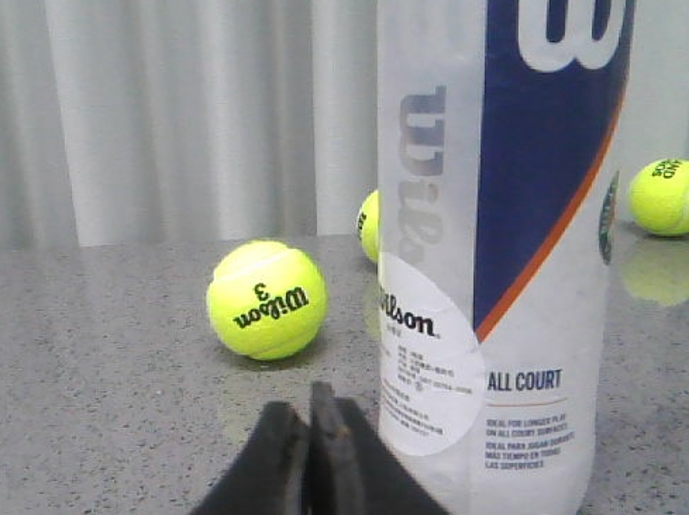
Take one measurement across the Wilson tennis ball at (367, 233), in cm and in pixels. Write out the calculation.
Physical size ~ 4.5 cm
Edges: (367, 197), (367, 255)
Size in the image = 255 - 197 = 58 px
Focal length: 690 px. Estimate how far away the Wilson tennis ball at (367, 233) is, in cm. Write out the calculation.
Depth = focal length * physical size / size in the image = 690 * 4.5 / 58 = 53.5 cm
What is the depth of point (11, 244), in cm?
67.6
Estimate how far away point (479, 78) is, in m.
0.183
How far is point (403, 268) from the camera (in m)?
0.216
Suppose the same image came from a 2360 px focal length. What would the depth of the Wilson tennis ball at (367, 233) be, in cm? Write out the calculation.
Depth = focal length * physical size / size in the image = 2360 * 4.5 / 58 = 183.1 cm
